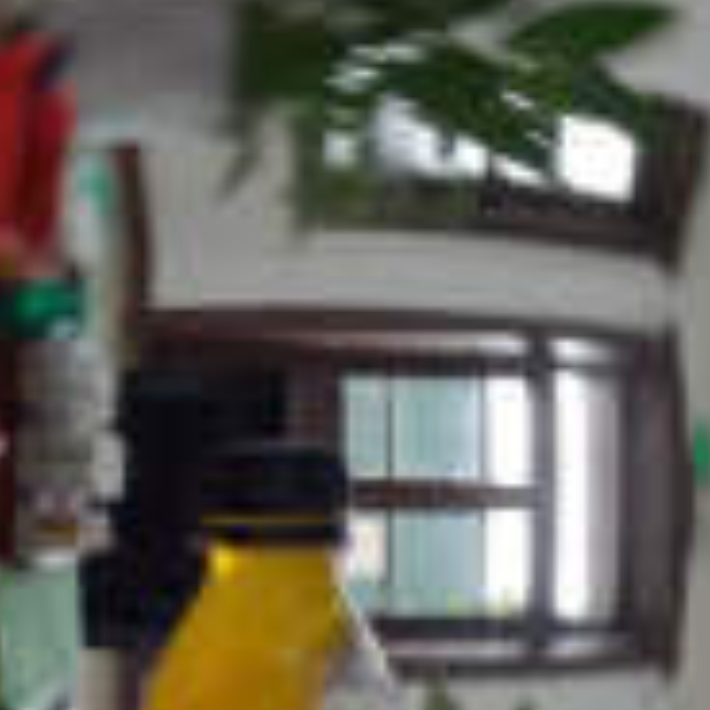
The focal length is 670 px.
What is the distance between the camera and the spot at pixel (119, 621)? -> 81.0 cm.
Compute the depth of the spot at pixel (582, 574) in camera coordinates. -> 350.4 cm.
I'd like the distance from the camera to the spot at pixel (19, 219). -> 40.5 cm.
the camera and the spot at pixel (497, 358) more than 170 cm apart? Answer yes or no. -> Yes.
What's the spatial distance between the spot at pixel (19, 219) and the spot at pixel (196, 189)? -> 298.8 cm.
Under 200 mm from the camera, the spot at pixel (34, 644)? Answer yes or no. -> No.
